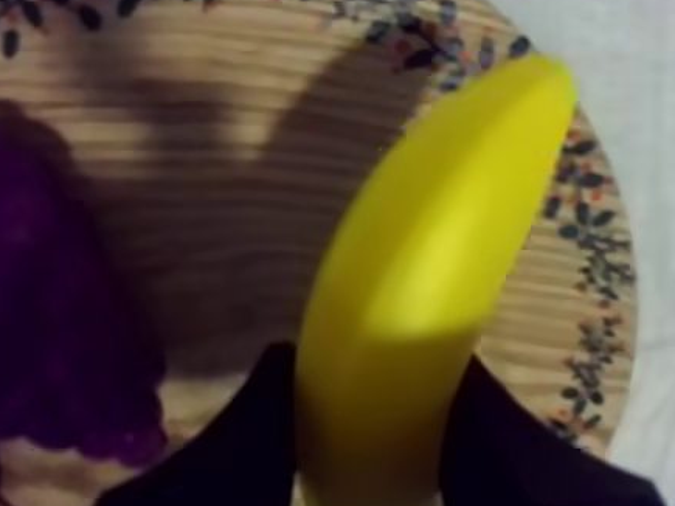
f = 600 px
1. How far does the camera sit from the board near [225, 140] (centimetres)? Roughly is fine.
Depth: 17 centimetres.
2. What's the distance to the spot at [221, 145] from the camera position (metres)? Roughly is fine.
Depth: 0.17 metres.
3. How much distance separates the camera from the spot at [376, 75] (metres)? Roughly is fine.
The depth is 0.17 metres.
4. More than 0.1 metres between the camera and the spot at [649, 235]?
Yes
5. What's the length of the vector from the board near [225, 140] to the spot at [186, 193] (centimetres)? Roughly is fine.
The distance is about 2 centimetres.
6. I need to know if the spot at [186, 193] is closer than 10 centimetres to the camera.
No
